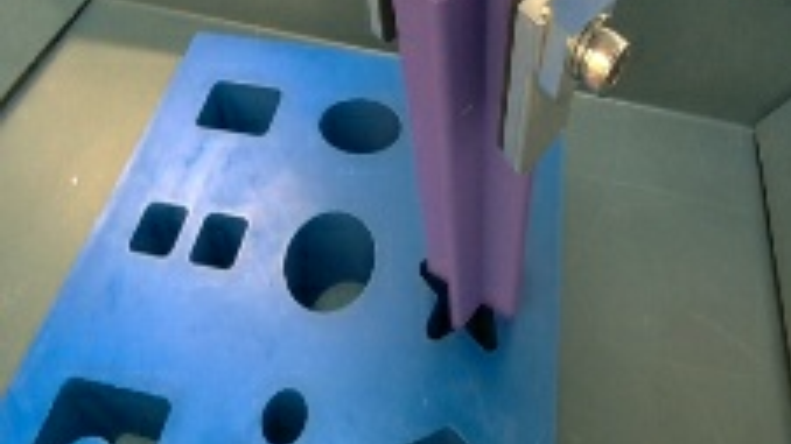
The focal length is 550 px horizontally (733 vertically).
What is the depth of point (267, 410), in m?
0.23
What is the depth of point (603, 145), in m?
0.36
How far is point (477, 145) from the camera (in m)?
0.16
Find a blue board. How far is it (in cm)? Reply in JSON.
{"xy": [239, 400], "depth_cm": 22.6}
